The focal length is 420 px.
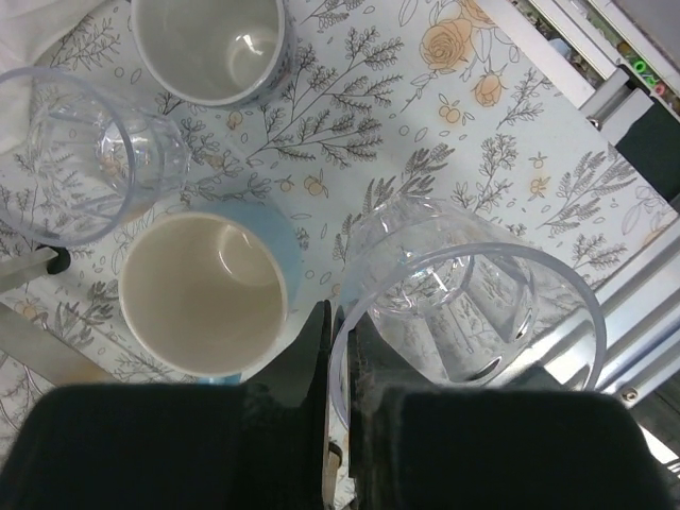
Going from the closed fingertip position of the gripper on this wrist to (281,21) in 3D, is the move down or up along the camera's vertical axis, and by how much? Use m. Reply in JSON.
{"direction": "up", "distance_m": 0.121}

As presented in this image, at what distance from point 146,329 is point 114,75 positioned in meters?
0.178

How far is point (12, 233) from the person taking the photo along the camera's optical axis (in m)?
0.305

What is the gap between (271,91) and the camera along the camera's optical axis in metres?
0.269

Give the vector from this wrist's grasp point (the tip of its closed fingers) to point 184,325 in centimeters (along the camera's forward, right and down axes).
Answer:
(7.8, -8.7, 1.7)

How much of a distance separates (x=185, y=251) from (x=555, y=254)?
9.61 inches

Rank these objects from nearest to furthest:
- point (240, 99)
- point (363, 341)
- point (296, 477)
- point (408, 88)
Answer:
1. point (296, 477)
2. point (363, 341)
3. point (240, 99)
4. point (408, 88)

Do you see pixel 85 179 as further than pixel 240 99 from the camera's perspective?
Yes

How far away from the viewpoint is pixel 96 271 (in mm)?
308

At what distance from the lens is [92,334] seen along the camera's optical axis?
0.321 metres

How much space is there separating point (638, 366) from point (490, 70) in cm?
23.7

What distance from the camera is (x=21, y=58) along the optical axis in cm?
23.8

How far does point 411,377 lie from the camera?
0.268 feet

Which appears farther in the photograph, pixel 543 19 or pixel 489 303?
pixel 543 19

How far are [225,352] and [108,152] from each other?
0.566ft

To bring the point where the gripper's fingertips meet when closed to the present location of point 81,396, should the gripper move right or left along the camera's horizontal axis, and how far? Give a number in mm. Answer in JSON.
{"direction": "left", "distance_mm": 21}

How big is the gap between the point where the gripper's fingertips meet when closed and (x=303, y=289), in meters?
0.155

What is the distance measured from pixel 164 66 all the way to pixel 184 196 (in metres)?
0.112

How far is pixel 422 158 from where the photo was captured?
274 mm

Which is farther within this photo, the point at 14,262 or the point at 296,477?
the point at 14,262

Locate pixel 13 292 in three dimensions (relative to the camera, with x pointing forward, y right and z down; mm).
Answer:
(316, -254, 25)

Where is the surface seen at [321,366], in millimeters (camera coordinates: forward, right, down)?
(91, -5, 23)

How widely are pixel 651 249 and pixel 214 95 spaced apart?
0.967 ft

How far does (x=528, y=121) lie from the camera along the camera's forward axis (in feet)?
0.867

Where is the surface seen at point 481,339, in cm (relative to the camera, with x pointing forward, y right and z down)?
(19.6, 6.5, 3.8)

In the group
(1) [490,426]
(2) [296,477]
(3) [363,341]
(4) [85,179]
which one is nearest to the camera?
(1) [490,426]

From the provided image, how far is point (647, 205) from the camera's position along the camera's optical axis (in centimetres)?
27.4
